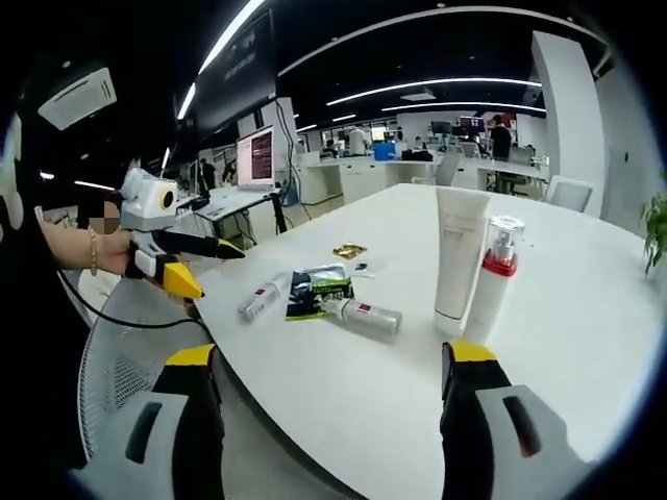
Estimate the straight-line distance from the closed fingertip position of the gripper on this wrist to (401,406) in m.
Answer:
0.14

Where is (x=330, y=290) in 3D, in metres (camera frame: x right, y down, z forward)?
(0.001, 0.073, 0.397)

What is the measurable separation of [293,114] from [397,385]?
18.745 feet

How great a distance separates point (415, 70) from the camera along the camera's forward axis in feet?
10.35

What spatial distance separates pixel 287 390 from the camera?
22.5 cm

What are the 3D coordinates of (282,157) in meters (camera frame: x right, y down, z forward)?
(-1.009, -1.964, 4.313)

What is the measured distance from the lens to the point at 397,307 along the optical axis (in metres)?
0.33

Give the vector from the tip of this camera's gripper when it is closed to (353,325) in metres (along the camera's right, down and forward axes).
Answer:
(0.023, 0.056, 0.185)

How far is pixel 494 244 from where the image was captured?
0.17m

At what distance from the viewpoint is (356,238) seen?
60.1cm

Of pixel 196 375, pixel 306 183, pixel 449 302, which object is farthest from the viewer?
pixel 306 183

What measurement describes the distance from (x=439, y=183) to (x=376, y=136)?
14.228 ft

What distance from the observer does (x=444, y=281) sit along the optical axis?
0.23 metres

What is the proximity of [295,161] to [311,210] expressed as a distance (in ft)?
3.36

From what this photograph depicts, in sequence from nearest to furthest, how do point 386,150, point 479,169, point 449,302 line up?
point 449,302
point 479,169
point 386,150

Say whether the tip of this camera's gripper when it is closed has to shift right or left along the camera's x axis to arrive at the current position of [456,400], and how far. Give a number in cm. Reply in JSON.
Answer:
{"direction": "right", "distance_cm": 3.5}

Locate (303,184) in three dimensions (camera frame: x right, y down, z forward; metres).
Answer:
(-0.479, -1.171, 3.806)

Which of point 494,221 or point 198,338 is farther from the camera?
point 198,338

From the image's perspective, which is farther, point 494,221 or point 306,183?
point 306,183

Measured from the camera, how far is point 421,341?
0.851 ft

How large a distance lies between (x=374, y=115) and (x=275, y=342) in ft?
21.27

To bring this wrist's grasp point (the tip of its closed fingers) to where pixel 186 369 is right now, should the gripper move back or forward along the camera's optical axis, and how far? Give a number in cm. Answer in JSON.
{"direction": "back", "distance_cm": 5.6}

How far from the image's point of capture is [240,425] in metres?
0.18

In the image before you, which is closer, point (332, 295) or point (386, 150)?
point (332, 295)

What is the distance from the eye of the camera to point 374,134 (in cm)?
547.2

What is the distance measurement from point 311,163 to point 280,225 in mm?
3100

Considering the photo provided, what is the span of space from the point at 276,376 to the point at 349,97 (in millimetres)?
6071
